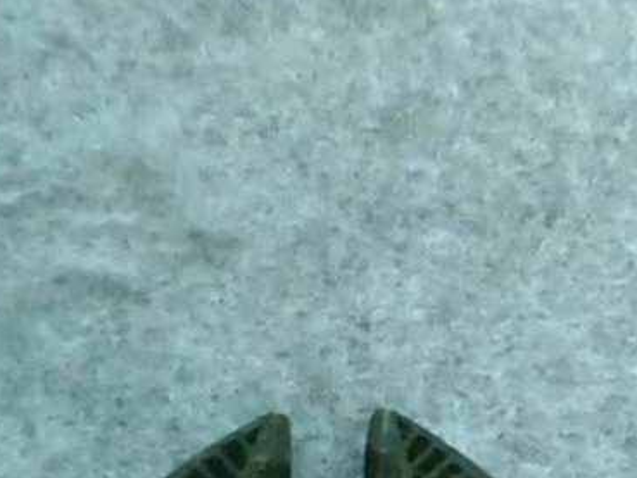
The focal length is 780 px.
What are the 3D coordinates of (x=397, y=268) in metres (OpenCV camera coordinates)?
(0.017, 0.006, 0.162)

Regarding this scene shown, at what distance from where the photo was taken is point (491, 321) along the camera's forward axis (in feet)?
0.532

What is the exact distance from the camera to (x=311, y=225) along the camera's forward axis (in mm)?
162

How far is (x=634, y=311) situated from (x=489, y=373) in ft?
0.126

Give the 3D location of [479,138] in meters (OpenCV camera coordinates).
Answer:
(0.035, -0.022, 0.171)

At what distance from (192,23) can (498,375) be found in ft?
0.323

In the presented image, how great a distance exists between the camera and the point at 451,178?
16.8cm

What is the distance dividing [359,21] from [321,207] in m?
0.043

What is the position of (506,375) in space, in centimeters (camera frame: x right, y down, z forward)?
(3.9, 2.8, 16.0)

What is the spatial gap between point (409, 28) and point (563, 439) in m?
0.095

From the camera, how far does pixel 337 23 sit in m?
0.174

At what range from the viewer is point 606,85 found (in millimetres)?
184

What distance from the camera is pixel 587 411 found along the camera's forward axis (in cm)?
16.5

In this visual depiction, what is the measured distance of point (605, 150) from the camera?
0.180 meters

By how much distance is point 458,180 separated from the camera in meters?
0.167

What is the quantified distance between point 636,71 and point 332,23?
0.072 m

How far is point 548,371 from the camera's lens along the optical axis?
0.162m
